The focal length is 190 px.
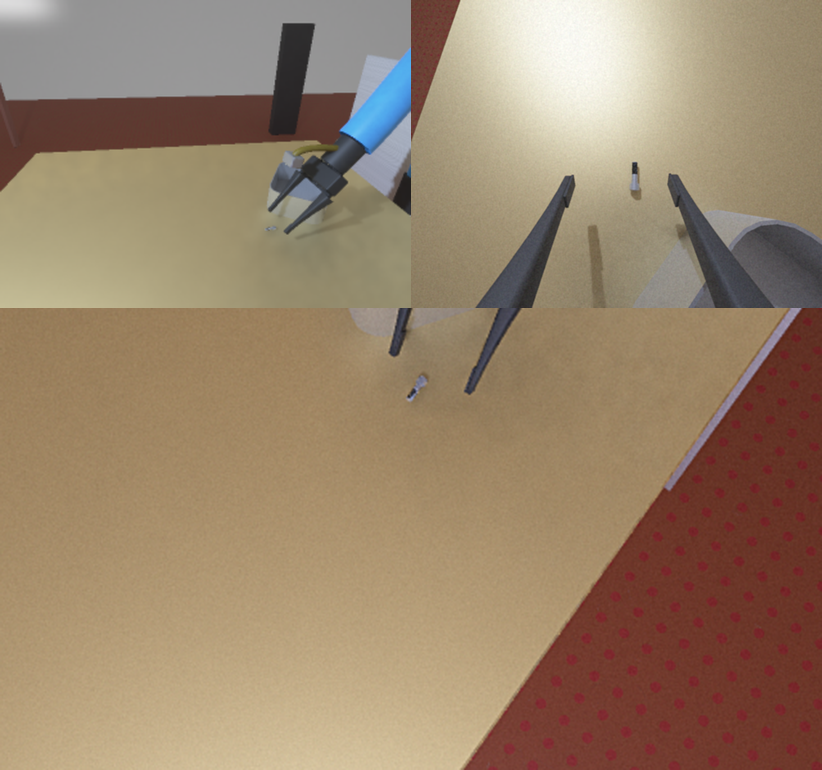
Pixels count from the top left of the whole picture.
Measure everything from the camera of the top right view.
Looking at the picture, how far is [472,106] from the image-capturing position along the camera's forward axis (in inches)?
7.78

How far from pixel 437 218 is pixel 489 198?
50 mm

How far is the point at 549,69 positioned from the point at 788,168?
0.257 meters

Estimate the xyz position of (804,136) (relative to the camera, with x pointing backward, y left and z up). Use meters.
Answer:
(-0.179, -0.179, 0.017)

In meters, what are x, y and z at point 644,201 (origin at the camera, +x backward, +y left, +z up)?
(-0.171, -0.026, -0.044)

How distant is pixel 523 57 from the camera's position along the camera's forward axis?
208 millimetres

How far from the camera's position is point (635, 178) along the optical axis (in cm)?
16.9

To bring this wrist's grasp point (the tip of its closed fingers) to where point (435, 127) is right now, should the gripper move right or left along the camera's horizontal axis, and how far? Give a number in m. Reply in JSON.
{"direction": "left", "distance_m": 0.191}

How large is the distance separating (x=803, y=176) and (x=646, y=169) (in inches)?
5.62

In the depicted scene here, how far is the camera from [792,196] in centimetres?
16.8

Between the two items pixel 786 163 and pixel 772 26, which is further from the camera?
pixel 772 26

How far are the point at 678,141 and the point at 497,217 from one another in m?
0.184

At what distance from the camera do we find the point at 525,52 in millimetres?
209

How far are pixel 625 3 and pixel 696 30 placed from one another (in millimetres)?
87

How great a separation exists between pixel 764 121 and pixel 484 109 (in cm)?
28.4

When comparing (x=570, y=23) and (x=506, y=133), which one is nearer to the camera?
(x=506, y=133)

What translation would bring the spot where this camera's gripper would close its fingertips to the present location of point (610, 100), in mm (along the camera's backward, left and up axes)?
(-53, 10, 74)

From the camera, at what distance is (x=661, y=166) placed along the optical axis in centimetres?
17.7

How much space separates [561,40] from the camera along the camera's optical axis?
0.211 metres

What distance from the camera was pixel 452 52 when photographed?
0.213m

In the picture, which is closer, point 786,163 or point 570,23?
point 786,163

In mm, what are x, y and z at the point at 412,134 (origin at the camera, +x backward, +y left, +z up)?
(-1150, 1251, 120)

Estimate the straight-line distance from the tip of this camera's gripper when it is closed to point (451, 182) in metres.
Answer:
0.169

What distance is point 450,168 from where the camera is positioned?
184 millimetres
